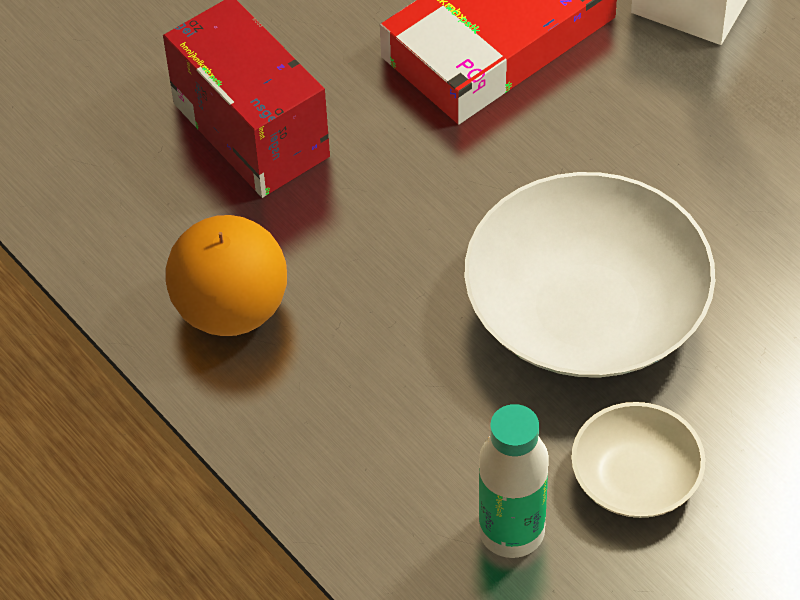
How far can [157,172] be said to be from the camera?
177.1cm

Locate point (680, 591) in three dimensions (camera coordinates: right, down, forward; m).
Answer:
(0.182, 0.189, 1.560)

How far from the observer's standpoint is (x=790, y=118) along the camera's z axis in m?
1.79

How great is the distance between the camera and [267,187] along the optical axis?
68.87 inches

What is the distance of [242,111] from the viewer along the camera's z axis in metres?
1.70

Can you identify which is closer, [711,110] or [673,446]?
[673,446]

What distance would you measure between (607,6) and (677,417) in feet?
1.22

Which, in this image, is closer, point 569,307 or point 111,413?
point 569,307

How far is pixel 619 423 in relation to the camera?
1621 mm

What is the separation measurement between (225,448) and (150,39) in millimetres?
377

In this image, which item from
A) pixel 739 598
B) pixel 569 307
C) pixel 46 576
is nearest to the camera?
pixel 739 598

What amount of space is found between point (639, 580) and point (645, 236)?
26.7 centimetres

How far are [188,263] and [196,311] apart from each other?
0.03 metres

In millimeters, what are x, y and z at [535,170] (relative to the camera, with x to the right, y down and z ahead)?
(99, -95, 1764)

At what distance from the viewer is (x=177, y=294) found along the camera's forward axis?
1.64 metres

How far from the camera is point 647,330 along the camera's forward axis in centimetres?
167.3

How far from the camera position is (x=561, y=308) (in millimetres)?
1687
